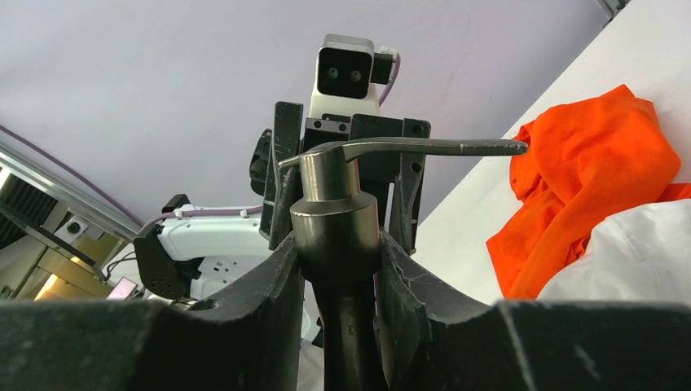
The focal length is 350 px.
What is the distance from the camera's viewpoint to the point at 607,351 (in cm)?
3.1

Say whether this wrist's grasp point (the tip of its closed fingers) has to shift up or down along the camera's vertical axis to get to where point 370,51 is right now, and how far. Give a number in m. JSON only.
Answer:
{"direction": "up", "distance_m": 0.125}

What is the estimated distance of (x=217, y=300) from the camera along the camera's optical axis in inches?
3.00

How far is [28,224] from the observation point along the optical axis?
71.9cm

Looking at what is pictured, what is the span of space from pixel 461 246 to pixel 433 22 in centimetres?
44.2

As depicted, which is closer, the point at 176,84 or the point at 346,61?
the point at 346,61

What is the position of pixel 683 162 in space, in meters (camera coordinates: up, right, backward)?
(0.038, 0.375, -0.386)

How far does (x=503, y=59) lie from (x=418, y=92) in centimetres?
18.9

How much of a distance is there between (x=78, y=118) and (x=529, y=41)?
938 mm

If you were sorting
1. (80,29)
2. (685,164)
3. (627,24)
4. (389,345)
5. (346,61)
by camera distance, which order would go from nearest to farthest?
(389,345) < (346,61) < (685,164) < (627,24) < (80,29)

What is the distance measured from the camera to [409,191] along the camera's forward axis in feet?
0.75

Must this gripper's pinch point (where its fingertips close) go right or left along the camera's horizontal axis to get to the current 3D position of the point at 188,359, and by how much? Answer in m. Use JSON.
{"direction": "left", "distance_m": 0.019}

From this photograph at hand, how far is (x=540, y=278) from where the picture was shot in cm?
38.7

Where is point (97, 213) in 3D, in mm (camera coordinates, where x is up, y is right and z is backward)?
(-35, -533, -756)

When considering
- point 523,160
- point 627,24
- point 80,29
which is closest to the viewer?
point 523,160

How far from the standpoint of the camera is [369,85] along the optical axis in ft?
0.93

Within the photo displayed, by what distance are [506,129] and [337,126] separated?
0.63 meters

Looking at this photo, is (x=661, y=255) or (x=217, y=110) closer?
(x=661, y=255)

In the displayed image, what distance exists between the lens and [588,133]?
446 millimetres

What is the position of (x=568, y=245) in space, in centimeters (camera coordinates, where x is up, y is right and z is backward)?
(-5.1, 23.6, -36.7)

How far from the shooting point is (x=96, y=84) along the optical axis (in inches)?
27.23

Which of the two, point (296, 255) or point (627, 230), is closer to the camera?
point (296, 255)

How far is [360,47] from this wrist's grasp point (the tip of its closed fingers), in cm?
17.1

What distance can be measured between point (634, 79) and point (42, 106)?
3.446 feet

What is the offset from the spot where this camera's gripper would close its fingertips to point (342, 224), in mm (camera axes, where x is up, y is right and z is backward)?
(8, 1, 41)

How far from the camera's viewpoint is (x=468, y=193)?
689 mm

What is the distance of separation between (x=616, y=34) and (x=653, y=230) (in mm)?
491
